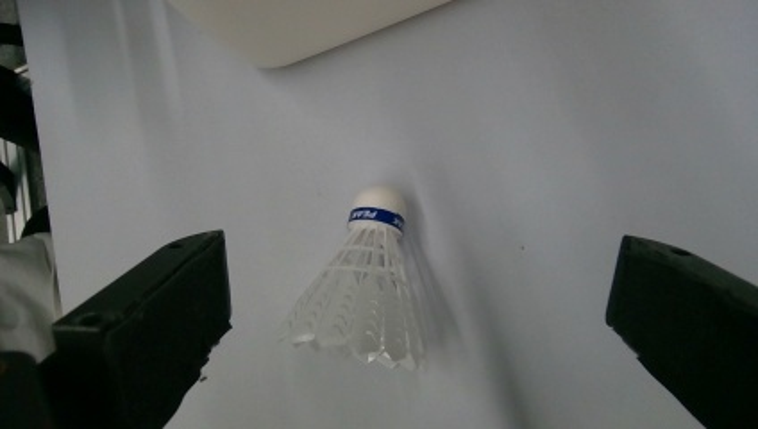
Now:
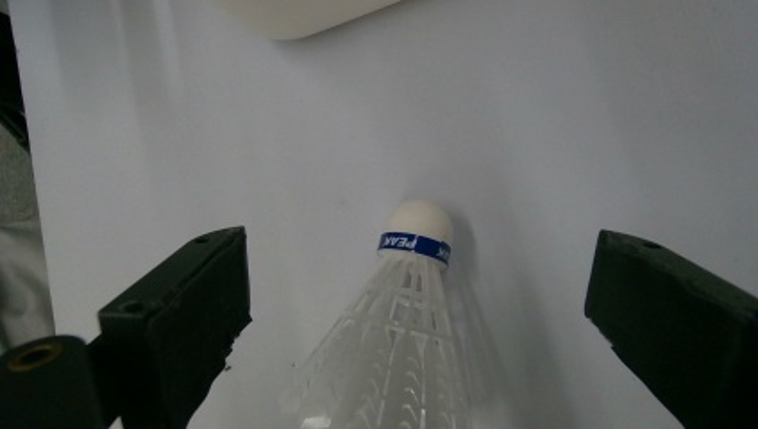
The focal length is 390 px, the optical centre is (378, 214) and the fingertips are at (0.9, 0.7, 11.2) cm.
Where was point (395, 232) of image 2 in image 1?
[360, 207]
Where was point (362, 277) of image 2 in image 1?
[333, 249]
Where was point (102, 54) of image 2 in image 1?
[110, 76]
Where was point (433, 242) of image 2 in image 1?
[389, 213]
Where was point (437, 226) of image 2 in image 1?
[392, 202]
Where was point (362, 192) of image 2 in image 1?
[333, 183]
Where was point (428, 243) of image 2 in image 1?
[385, 214]
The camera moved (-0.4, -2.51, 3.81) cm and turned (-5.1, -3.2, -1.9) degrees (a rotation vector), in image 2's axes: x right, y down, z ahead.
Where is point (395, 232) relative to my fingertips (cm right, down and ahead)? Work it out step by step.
Match in image 1: (360, 207)
Lens distortion: small
Without the rotation = (360, 207) rotated by (5.1, 3.2, 1.9) degrees = (383, 172)
Shift in y = 172 - 232 = -60 px
Pixels from centre = 172 - 214 = -42 px
Depth = (focal length · move down - pixels from centre · move ahead) / shift = (390 · (-2.51) - (-42) · 3.81) / (-60) = (-978.9 - (-160.02)) / (-60) = -818.88 / (-60) = 13.6 cm
Right of the camera = (x - centre x) · depth / focal length = (395 - 378) · 13.6 / 390 = 0.6 cm
Down from the camera = (y - centre y) · depth / focal length = (232 - 214) · 13.6 / 390 = 0.6 cm
Offset = (right, down, depth) - fingertips = (0.6, 0.6, 13.6) - (0.9, 0.7, 11.2) = (-0.3, -0.1, 2.4) cm
Between the fingers? no
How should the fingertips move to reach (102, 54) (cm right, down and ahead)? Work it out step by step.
Match in image 1: (110, 76)
Lens distortion: small
Without the rotation = (110, 76) rotated by (5.1, 3.2, 1.9) degrees = (137, 33)
Shift in x = 137 - 102 = 35 px
Pixels from centre = 137 - 378 = -241 px
Depth = (focal length · move right - pixels from centre · move ahead) / shift = (390 · (-0.4) - (-241) · 3.81) / 35 = (-156 - (-918.21)) / 35 = 762.21 / 35 = 21.8 cm
Right of the camera ≈ -15.6 cm
Down from the camera ≈ -9.0 cm
Offset = (right, down, depth) - fingertips = (-15.6, -9.0, 21.8) - (0.9, 0.7, 11.2) = (-16.5, -9.7, 10.6) cm
Between the fingers? no
